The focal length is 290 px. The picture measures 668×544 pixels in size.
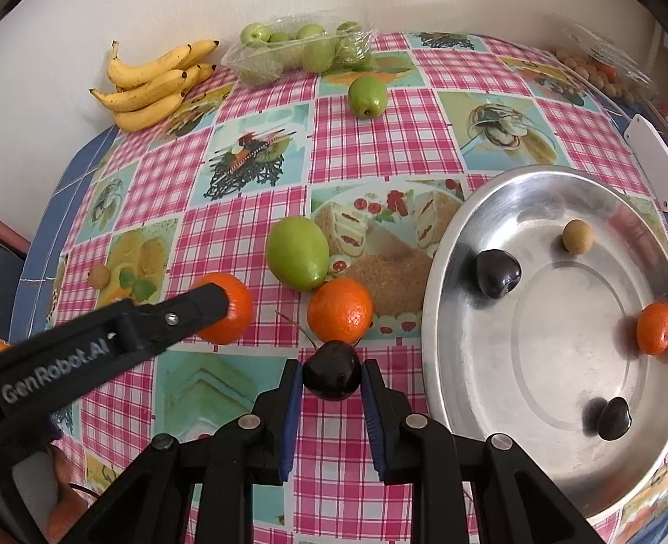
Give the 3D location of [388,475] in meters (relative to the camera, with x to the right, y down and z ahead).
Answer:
(0.015, 0.054, 0.061)

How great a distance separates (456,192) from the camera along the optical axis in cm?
19.0

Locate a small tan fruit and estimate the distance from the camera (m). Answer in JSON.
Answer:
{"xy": [98, 276], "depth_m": 0.221}

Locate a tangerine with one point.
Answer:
[654,327]

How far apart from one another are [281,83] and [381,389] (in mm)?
360

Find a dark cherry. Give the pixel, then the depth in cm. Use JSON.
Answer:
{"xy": [331, 370], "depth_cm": 11.4}

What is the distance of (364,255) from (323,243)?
0.034 m

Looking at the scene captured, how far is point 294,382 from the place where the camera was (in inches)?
3.89

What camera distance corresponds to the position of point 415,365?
0.153m

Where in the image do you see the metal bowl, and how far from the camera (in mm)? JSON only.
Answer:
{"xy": [450, 263], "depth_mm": 140}

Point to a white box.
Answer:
(657, 165)

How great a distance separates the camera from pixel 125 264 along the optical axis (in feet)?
0.782

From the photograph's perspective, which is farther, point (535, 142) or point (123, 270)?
point (123, 270)

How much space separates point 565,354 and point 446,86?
0.271 m

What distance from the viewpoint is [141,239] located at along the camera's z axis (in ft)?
0.802

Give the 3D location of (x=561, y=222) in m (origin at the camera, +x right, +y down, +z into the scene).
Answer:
(0.167, -0.040, 0.160)

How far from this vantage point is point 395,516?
11.7cm

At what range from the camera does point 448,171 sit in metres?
0.198

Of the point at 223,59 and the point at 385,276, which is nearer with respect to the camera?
the point at 385,276

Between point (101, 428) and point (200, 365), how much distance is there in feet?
0.486

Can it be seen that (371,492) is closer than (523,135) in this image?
Yes

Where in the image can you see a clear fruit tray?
[595,67]

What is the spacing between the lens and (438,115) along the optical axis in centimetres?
22.5
